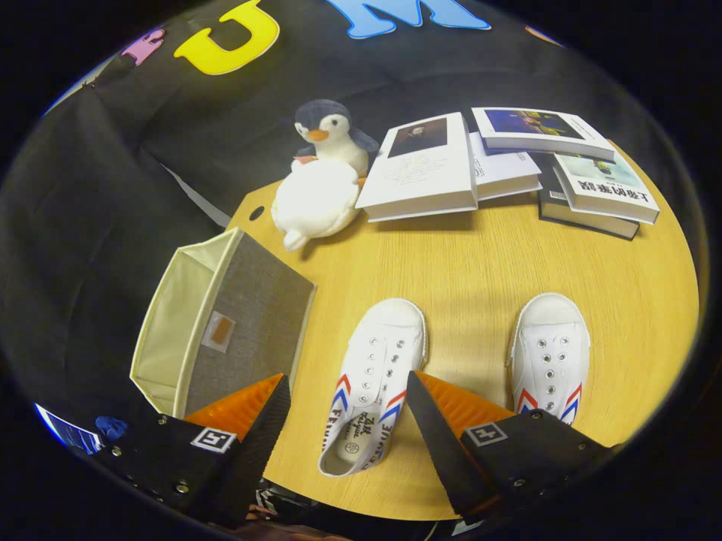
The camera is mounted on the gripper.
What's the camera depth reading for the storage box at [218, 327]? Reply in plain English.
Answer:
About 21.3 cm from the camera.
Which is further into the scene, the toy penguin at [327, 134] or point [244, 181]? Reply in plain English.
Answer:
I'd go with point [244, 181].
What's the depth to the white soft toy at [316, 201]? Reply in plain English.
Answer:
Roughly 36.3 cm from the viewpoint.
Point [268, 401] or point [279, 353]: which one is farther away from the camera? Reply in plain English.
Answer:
I think point [279, 353].
